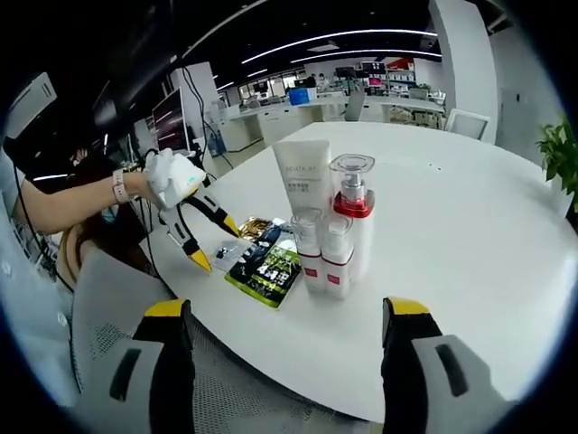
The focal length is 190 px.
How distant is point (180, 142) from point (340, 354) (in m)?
0.709

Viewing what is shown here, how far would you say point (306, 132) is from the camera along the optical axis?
0.949m

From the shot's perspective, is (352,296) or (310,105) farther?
(310,105)

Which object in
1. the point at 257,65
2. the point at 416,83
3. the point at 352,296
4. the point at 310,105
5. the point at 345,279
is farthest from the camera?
the point at 257,65

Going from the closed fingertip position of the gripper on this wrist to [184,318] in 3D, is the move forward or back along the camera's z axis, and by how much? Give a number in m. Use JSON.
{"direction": "back", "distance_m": 0.050}

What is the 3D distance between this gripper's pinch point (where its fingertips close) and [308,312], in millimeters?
115

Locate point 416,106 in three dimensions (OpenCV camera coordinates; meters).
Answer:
(1.520, -1.295, 1.578)

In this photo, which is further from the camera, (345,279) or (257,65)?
(257,65)

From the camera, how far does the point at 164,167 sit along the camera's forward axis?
0.196 m

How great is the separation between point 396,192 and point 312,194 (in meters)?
0.289

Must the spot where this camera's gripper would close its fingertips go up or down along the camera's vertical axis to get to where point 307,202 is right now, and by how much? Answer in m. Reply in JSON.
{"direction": "up", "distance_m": 0.069}

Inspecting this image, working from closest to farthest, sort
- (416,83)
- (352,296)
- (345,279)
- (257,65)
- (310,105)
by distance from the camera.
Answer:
(345,279), (352,296), (310,105), (416,83), (257,65)

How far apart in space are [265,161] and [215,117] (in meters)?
3.476

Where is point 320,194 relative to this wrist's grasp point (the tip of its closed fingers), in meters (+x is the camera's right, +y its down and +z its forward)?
(0.020, -0.076, 0.053)

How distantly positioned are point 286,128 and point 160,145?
7.528 ft

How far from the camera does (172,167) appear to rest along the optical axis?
0.206 m

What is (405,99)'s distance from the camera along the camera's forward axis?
2070mm

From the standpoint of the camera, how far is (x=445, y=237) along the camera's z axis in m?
0.243

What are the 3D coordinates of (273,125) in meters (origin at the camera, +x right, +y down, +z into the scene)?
(-0.231, -1.438, 2.768)

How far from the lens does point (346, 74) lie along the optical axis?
3.913 metres

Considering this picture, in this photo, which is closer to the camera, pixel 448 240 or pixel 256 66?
pixel 448 240

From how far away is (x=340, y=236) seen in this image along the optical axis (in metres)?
0.161

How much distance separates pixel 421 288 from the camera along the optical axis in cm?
19.6

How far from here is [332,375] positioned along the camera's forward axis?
147 mm

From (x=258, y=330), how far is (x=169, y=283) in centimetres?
21.7

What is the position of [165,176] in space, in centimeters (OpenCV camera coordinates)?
(-15.3, -4.9, 19.9)

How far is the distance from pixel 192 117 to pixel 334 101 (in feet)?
10.028
